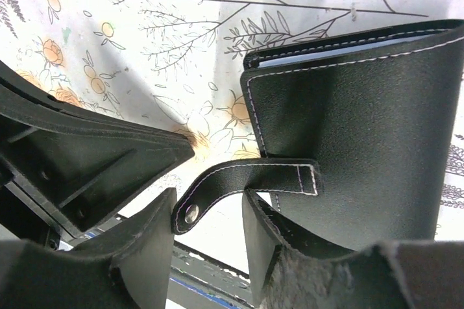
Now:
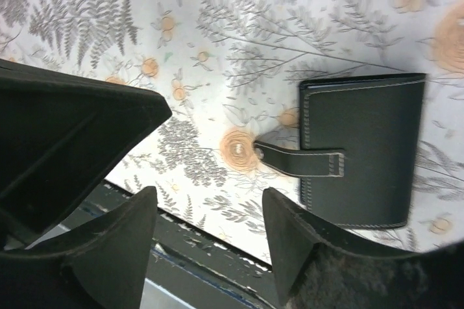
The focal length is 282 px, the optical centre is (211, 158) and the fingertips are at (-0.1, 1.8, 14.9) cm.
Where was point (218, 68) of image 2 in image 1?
[132, 44]
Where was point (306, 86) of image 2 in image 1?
[253, 62]
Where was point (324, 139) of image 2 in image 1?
[284, 145]
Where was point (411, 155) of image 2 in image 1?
[437, 159]
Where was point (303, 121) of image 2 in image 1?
[252, 116]
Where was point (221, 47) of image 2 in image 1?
[127, 11]
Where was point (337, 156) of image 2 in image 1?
[307, 168]
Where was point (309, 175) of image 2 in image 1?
[276, 190]
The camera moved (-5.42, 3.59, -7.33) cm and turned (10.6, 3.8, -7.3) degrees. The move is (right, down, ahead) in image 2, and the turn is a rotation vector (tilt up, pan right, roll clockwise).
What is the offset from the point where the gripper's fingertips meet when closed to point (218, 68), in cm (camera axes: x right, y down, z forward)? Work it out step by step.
Match in image 1: (132, 44)
Lens distortion: small
Without the rotation = (132, 44) rotated by (-10.6, -3.8, 7.3) degrees = (128, 90)
Disparity in x = 128 - 218 = -90 px
Pixels from centre = 128 - 211 = -83 px
Depth = (focal length * move right - pixels from centre * move ahead) / disparity = (282 * (-5.42) - (-83) * (-7.33)) / (-90) = (-1528.44 - 608.39) / (-90) = -2136.83 / (-90) = 23.7 cm
Right of the camera = (x - centre x) * depth / focal length = (218 - 211) * 23.7 / 282 = 0.6 cm
Down from the camera = (y - centre y) * depth / focal length = (68 - 158) * 23.7 / 282 = -7.6 cm
From the fingertips = (right, down, depth) - fingertips = (0.6, -7.6, 23.7) - (-0.1, 1.8, 14.9) = (0.7, -9.4, 8.8) cm
Between the fingers? no
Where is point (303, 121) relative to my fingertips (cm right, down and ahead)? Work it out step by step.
Match in image 1: (252, 116)
Lens distortion: small
Without the rotation = (252, 116) rotated by (-10.6, -3.8, 7.3) degrees = (234, 173)
Disparity in x = 234 - 303 = -69 px
Pixels from centre = 234 - 211 = 23 px
Depth = (focal length * move right - pixels from centre * move ahead) / disparity = (282 * (-5.42) - 23 * (-7.33)) / (-69) = (-1528.44 - (-168.59)) / (-69) = -1359.85 / (-69) = 19.7 cm
Right of the camera = (x - centre x) * depth / focal length = (303 - 211) * 19.7 / 282 = 6.4 cm
Down from the camera = (y - centre y) * depth / focal length = (121 - 158) * 19.7 / 282 = -2.6 cm
From the fingertips = (right, down, depth) - fingertips = (6.4, -2.6, 19.7) - (-0.1, 1.8, 14.9) = (6.5, -4.4, 4.8) cm
Between the fingers? no
